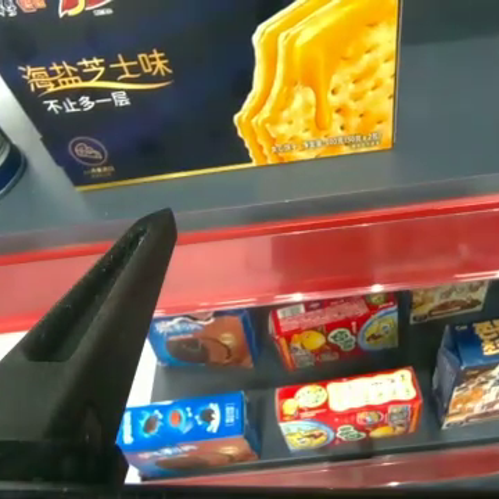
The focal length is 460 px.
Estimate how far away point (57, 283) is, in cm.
21.2
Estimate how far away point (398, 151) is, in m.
0.224
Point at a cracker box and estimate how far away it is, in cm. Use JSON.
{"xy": [169, 89], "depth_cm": 19.0}
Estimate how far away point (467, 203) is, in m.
0.204
